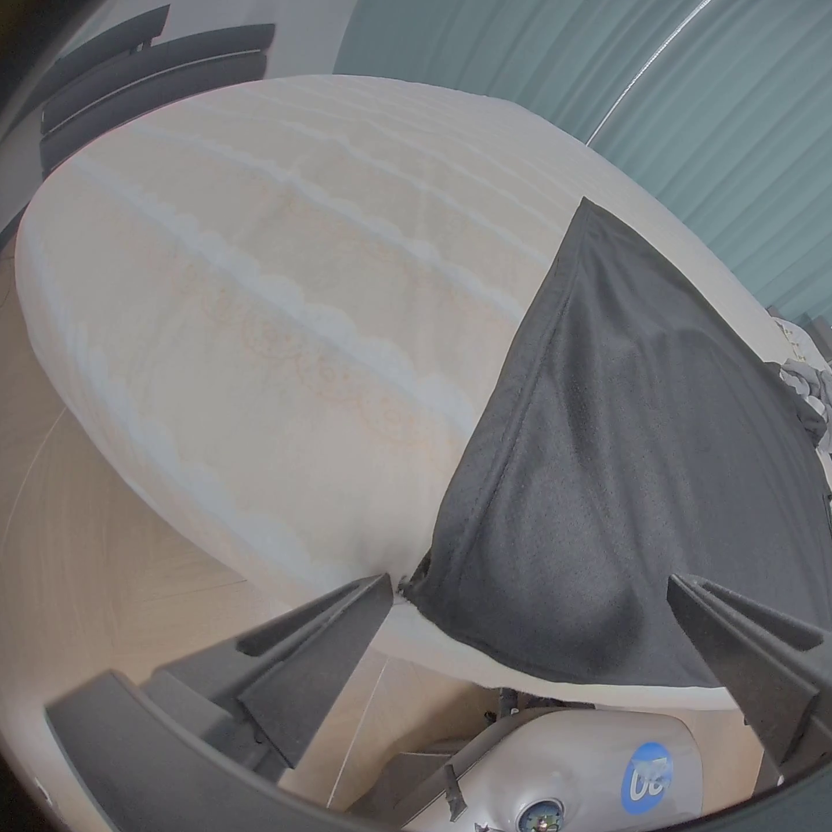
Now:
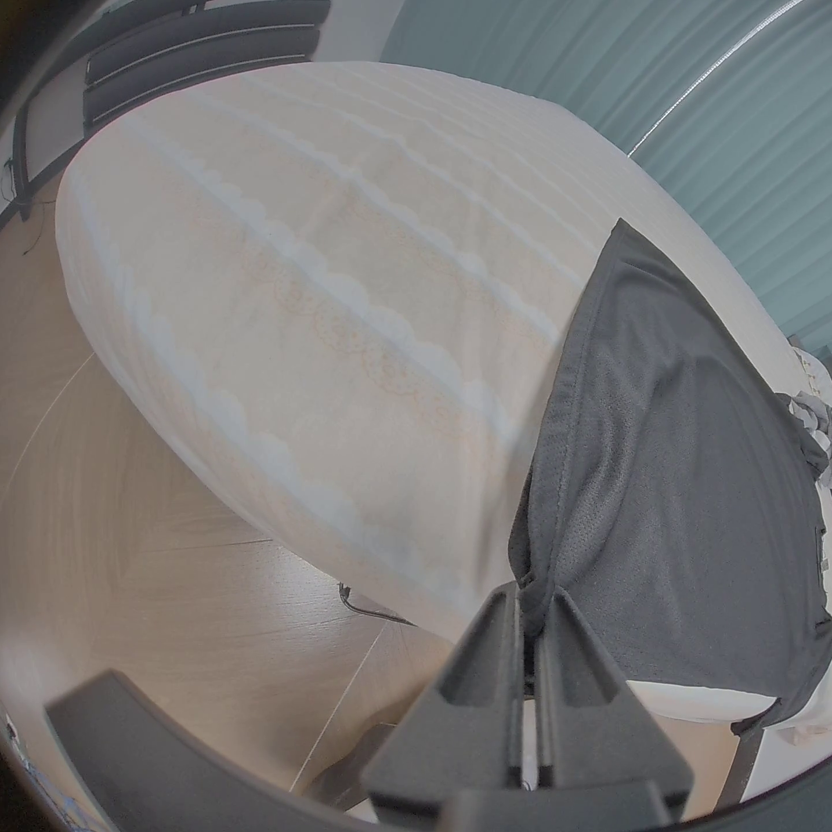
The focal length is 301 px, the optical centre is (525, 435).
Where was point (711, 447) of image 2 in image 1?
[709, 423]
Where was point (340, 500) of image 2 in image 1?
[281, 531]
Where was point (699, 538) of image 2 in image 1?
[710, 523]
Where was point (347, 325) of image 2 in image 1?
[279, 328]
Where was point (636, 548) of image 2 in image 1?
[643, 546]
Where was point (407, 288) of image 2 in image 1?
[347, 281]
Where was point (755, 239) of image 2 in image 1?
[722, 214]
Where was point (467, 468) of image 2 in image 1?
[428, 477]
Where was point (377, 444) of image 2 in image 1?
[317, 460]
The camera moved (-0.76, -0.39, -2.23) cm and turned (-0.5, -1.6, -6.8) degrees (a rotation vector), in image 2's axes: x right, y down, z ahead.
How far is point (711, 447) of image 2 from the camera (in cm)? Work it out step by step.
Match in image 1: (709, 423)
Lens distortion: too large to triangulate
Estimated depth: about 23.9 cm
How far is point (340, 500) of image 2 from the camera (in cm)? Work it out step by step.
Match in image 1: (281, 531)
Lens distortion: too large to triangulate
Estimated depth: about 10.0 cm
